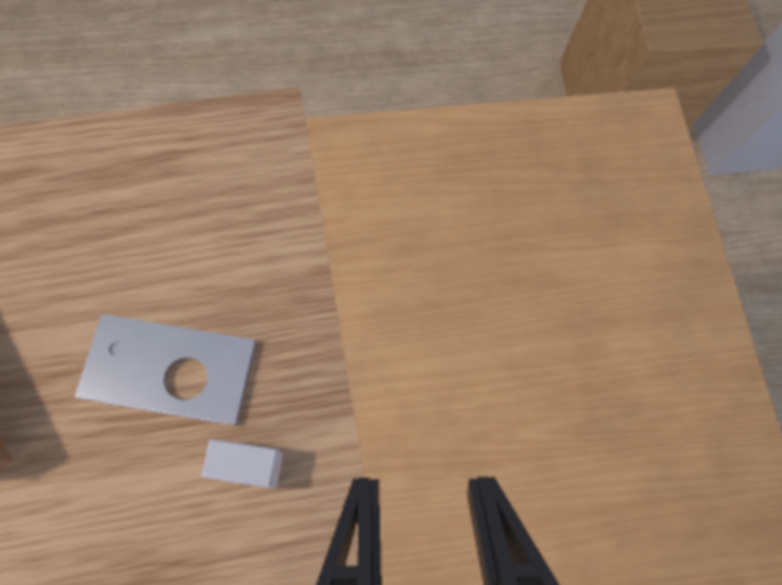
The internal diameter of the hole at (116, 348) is 0.5 inches.
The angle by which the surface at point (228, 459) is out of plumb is 90 degrees.
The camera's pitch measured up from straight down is 21 degrees.
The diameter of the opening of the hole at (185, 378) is 1.4 inches.
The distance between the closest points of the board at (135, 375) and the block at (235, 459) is 0.6 inches.
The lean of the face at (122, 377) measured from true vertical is 90 degrees.
